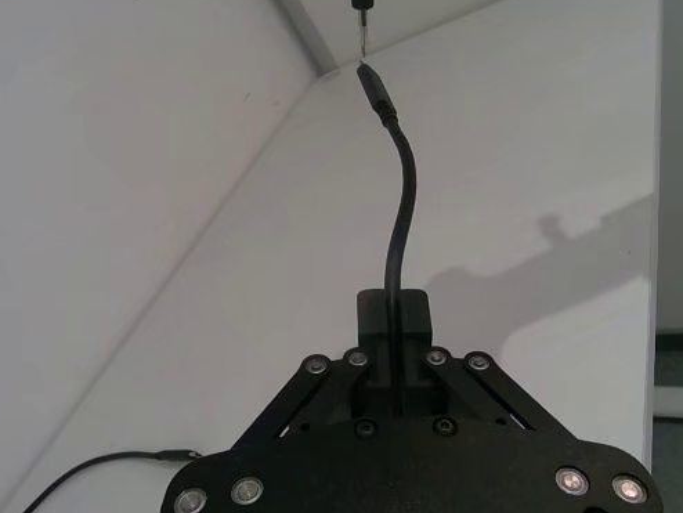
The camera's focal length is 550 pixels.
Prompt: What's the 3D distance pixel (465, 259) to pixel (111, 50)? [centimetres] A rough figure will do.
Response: It comes to 53 cm.

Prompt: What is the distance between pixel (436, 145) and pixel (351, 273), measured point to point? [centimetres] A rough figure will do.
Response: That's roughly 18 cm.

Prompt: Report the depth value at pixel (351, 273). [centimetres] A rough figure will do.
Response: 45 cm from the camera.

